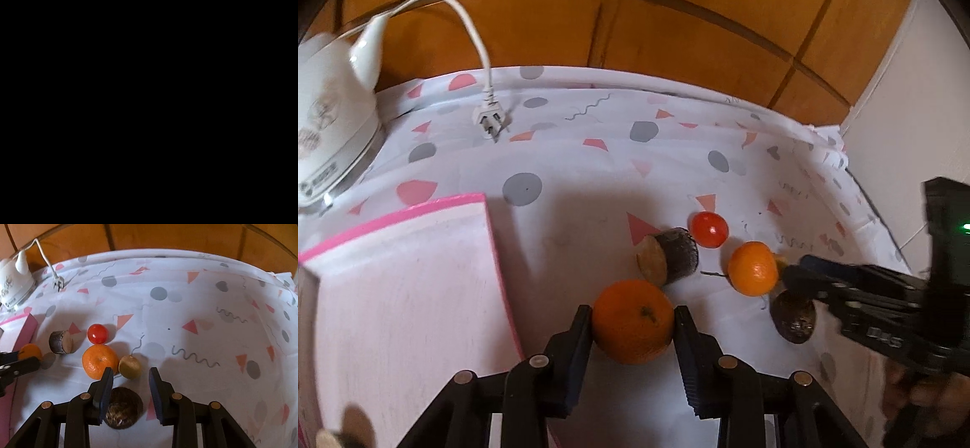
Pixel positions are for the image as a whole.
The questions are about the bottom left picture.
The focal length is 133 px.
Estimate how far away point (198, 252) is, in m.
0.276
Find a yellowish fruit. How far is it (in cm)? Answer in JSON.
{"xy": [130, 367], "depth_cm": 13.7}
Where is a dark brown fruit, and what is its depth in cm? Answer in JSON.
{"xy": [124, 408], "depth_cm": 10.9}
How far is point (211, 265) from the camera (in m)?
0.263
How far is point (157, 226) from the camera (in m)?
0.247
